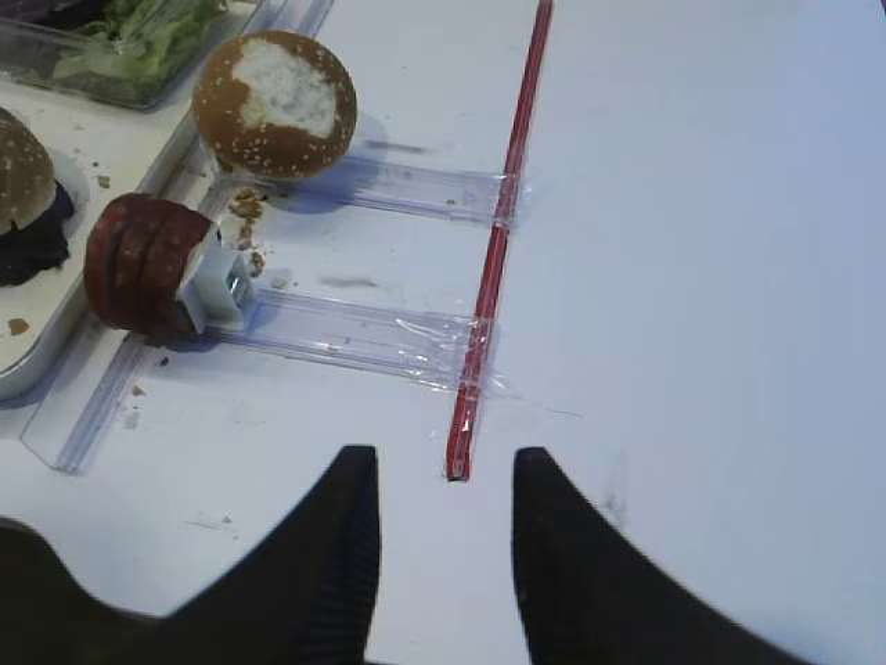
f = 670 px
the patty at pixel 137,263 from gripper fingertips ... 0.226m
